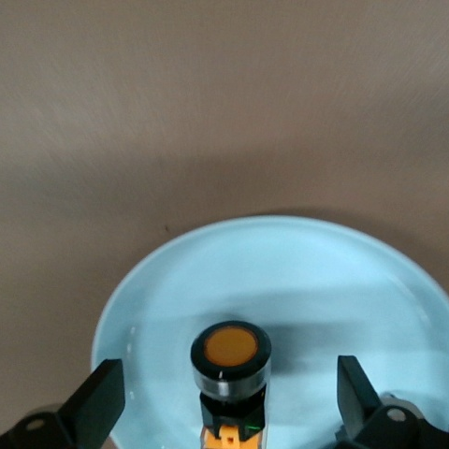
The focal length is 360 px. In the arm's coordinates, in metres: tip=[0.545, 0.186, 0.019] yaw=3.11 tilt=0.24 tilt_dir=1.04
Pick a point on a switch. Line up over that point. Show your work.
Switch: at (230, 359)
Spot straight below the gripper: (232, 365)
Error right in the picture ≈ 0.003 m
Error up in the picture ≈ 0.014 m
Picture right, in the arm's axes = (cos(yaw), sin(yaw)) = (cos(3.11), sin(3.11)) = (-1.000, 0.032)
Picture up, in the arm's axes = (-sin(yaw), cos(yaw)) = (-0.032, -1.000)
Move = error right × picture right + error up × picture up = 0.003 × (-1.000, 0.032) + 0.014 × (-0.032, -1.000) = (-0.003, -0.014) m
New position = tip + move = (0.545, 0.186) + (-0.003, -0.014) = (0.542, 0.172) m
Distance to move = √((-0.003)² + (-0.014)²) = 0.014 m
Already lined up (within 0.02 m)? 0.014 < 0.02, so yes
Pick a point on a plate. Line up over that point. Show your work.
Plate: at (346, 281)
Spot straight below the gripper: (232, 365)
Error right in the picture ≈ 0.052 m
Error up in the picture ≈ 0.032 m
Picture right, in the arm's axes = (cos(yaw), sin(yaw)) = (cos(3.11), sin(3.11)) = (-1.000, 0.032)
Picture up, in the arm's axes = (-sin(yaw), cos(yaw)) = (-0.032, -1.000)
Move = error right × picture right + error up × picture up = 0.052 × (-1.000, 0.032) + 0.032 × (-0.032, -1.000) = (-0.053, -0.030) m
New position = tip + move = (0.545, 0.186) + (-0.053, -0.030) = (0.492, 0.156) m
Distance to move = √((-0.053)² + (-0.030)²) = 0.061 m
Already lined up (within 0.02 m)? 0.061 ≥ 0.02, so no
